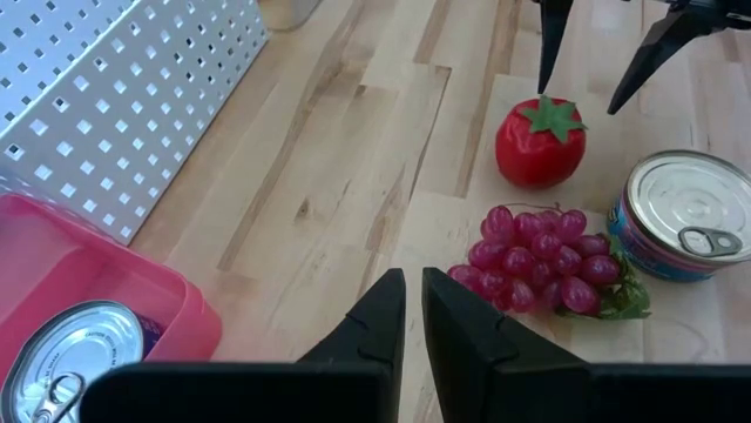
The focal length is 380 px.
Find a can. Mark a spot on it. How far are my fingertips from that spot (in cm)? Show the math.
Where the fingertips would meet: pixel (414, 281), depth ≈ 11.0 cm
Can: pixel (678, 217), depth ≈ 24.4 cm
Forward = object depth - fingertip depth = 24.4 - 11.0 = 13.4 cm
Right of the fingertips ≈ 18.4 cm
Down from the fingertips ≈ -1.7 cm
Straight-line distance = √(forward² + right² + down²) = √(13.4² + 18.4² + (-1.7)²) = 22.8 cm
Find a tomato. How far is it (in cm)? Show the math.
Location: (541, 136)
Opposite edges: (537, 188), (543, 96)
Span in the image = √((543 - 537)² + (188 - 96)²) = 92 px
True span ≈ 6.7 cm
Depth = focal length · true span / span in the image = 380 · 6.7 / 92 = 27.7 cm
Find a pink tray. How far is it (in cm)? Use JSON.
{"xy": [66, 268], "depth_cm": 30.7}
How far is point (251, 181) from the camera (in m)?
0.338
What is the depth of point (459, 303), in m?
0.081
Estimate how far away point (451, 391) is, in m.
0.079
